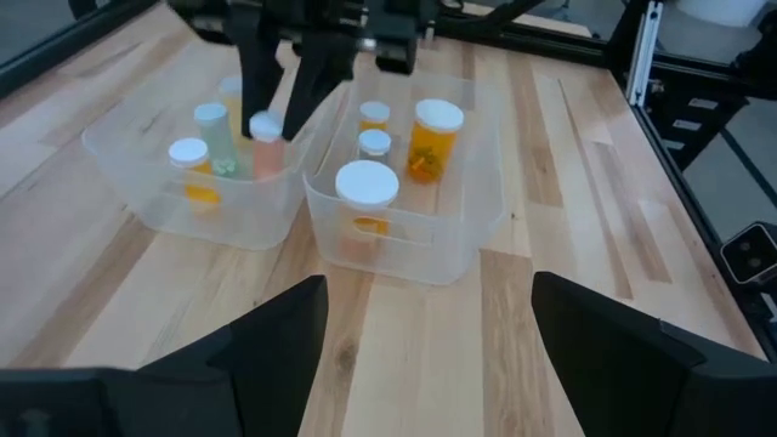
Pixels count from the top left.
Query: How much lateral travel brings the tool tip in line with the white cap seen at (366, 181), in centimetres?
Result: Probably 2.9 cm to the left.
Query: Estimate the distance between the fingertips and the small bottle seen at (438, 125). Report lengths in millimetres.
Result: 261 mm in a straight line.
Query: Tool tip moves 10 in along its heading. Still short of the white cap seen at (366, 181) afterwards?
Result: no
